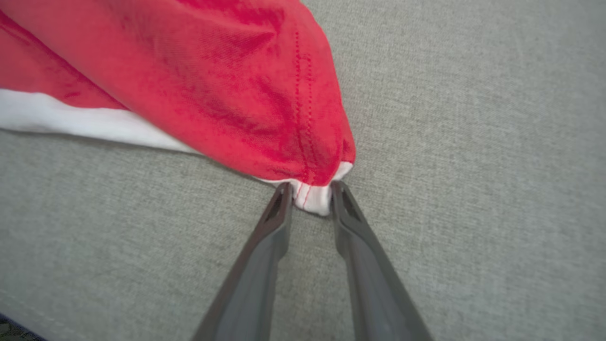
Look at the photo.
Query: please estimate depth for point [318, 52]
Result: 0.099 metres
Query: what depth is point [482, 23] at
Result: 0.148 metres
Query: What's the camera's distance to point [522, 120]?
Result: 0.114 metres
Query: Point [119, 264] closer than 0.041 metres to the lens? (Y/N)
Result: N
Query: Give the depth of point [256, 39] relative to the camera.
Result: 0.098 metres
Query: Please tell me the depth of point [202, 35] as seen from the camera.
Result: 0.096 metres
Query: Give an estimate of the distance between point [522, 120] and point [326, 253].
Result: 0.118 metres
